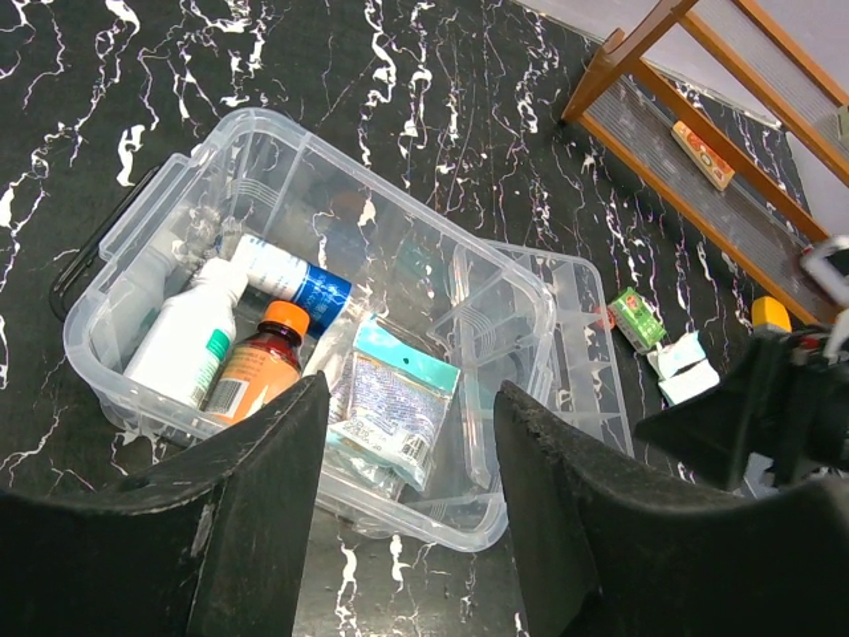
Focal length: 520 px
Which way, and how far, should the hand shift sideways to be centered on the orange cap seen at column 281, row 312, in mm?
Left 84mm

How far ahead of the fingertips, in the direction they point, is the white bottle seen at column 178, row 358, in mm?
85mm

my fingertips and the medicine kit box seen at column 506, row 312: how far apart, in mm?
196mm

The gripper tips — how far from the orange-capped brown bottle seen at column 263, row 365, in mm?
178mm

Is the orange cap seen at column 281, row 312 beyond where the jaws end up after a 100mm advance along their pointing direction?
Yes

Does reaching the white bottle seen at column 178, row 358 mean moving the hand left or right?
Left

